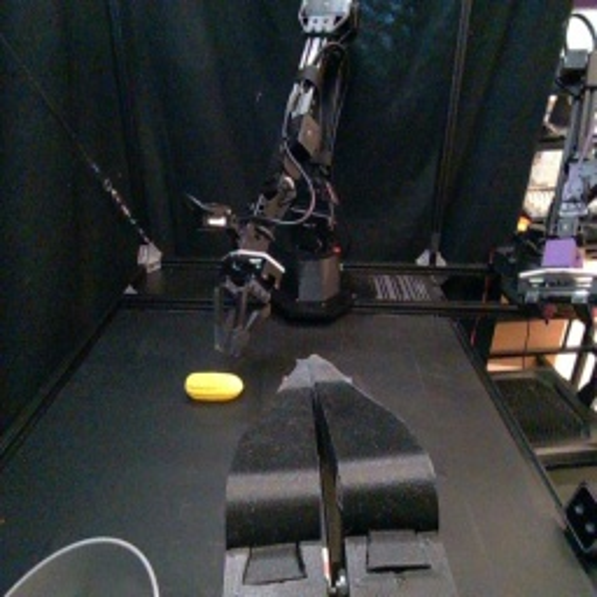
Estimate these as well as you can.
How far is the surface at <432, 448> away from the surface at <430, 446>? 0.5 cm.
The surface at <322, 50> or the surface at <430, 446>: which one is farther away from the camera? The surface at <322, 50>.
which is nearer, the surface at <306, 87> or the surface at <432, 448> The surface at <432, 448>.
